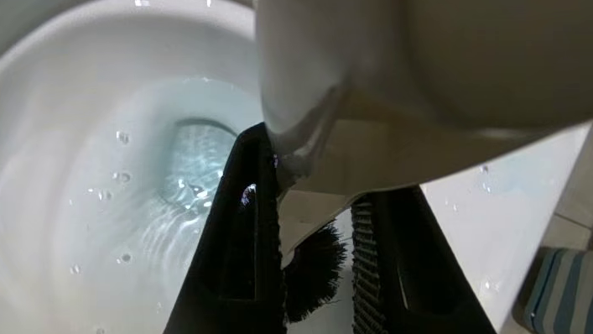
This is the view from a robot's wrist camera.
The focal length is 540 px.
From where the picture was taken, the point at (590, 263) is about 0.578 m away.
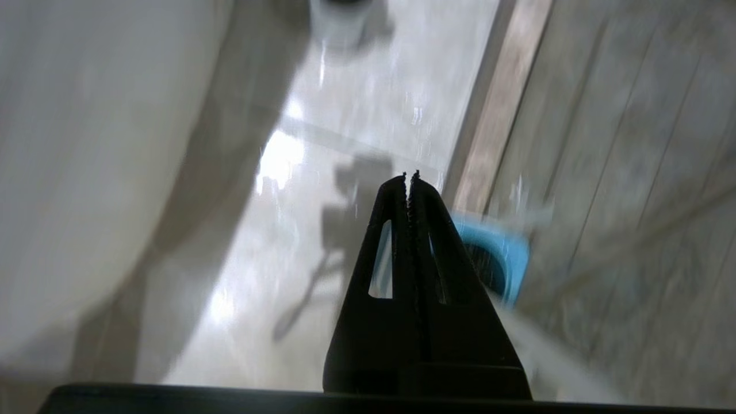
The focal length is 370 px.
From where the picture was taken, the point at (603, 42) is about 0.483 m away.
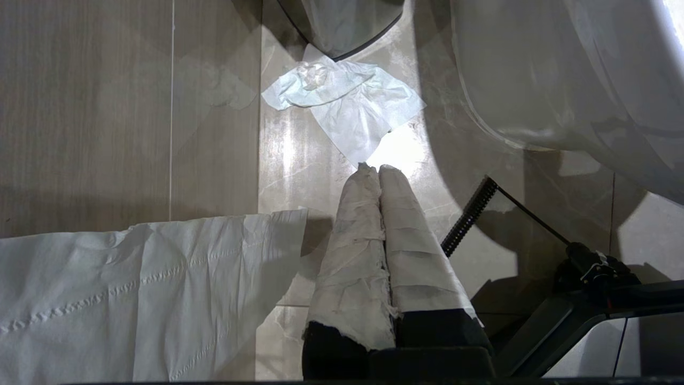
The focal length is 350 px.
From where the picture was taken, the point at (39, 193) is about 0.199 m away.
